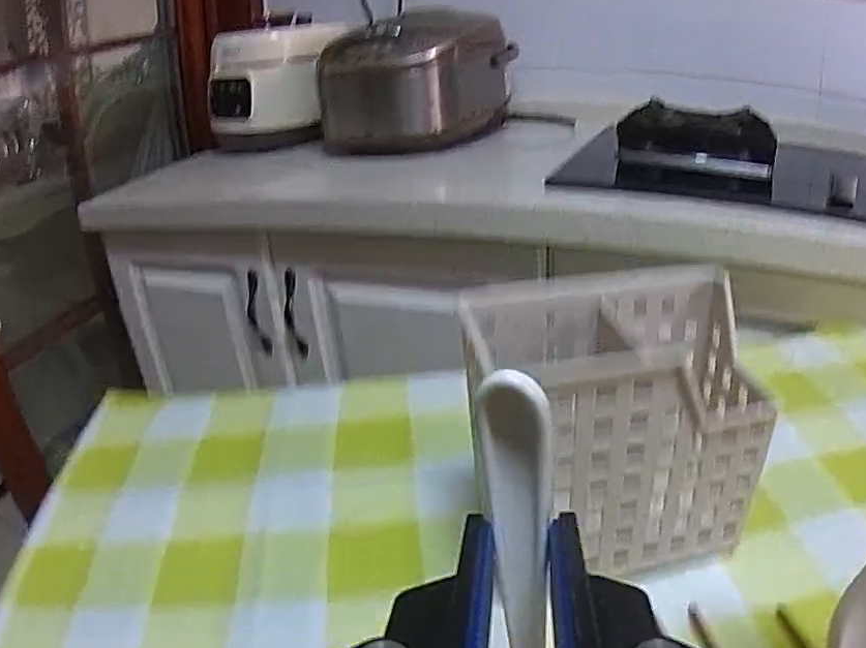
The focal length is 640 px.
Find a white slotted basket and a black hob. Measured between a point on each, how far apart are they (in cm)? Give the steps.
White slotted basket: at (659, 424), depth ≈ 28.1 cm
Black hob: at (722, 158), depth ≈ 77.1 cm
Difference in the image plane ≈ 36.7 cm
Depth difference = 77.1 - 28.1 = 49.0 cm
Total distance = √(difference in the image plane² + depth difference²) = √(36.7² + 49.0²) = 61.2 cm
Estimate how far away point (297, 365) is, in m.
0.882
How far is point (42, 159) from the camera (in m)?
0.869
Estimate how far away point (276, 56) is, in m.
0.920
